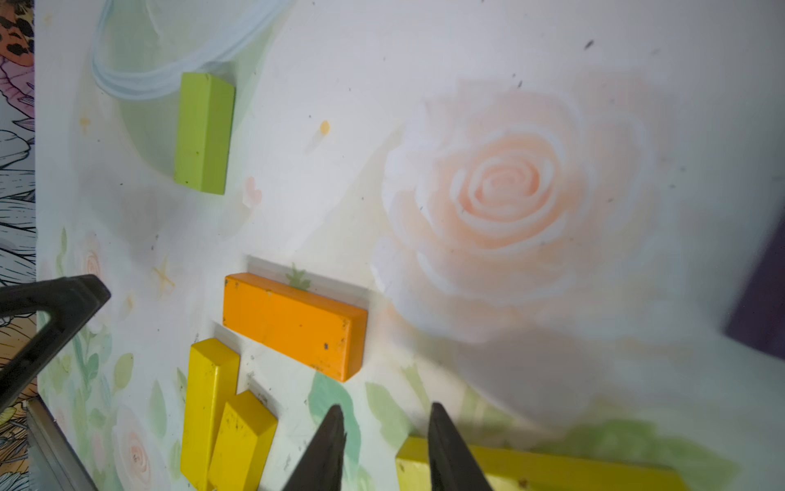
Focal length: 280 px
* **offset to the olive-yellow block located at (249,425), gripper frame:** Left by 7.8 cm, down by 6.3 cm, forward by 3.6 cm.
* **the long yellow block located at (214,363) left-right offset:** Left by 10.4 cm.
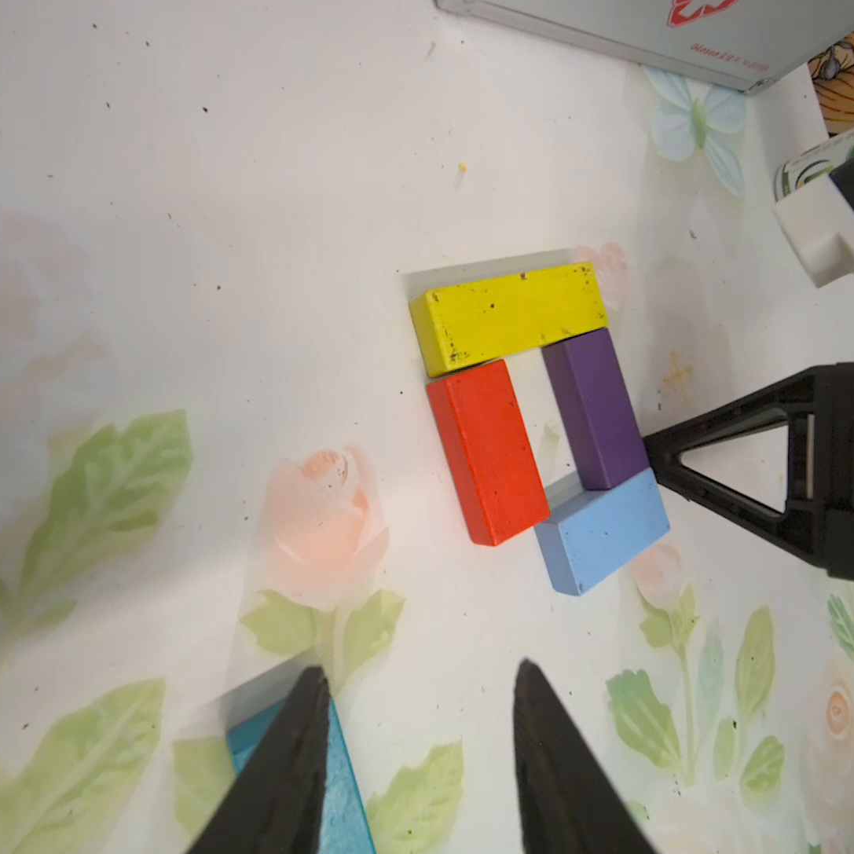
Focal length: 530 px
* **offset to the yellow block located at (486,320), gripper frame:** Right by 2.3 cm, up by 2.2 cm, forward by 13.2 cm.
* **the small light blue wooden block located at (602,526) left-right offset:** Right by 7.2 cm.
